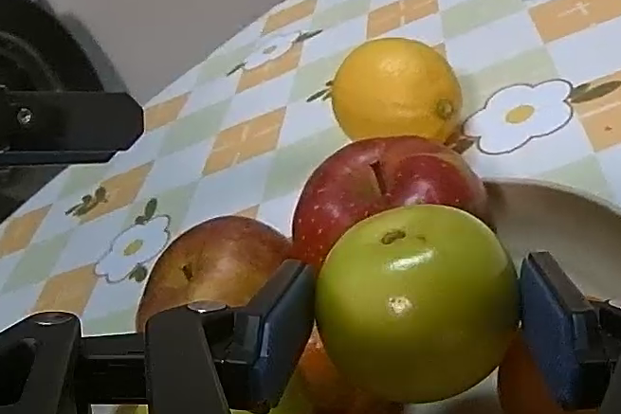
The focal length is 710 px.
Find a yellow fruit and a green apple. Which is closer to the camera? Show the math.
Yellow fruit: at (392, 84), depth ≈ 31.2 cm
Green apple: at (418, 307), depth ≈ 13.1 cm
Depths: 13.1 < 31.2
Answer: green apple
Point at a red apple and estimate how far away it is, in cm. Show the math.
Location: (365, 179)
Edges: (294, 217), (468, 168)
Size in the image = √((468 - 294)² + (217 - 168)²) = 181 px
Real size ≈ 5.8 cm
Distance from the camera = focal length × real size / size in the image = 710 × 5.8 / 181 = 22.8 cm
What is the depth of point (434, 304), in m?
0.132
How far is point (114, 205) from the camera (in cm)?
45.5
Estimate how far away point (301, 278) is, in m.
0.134
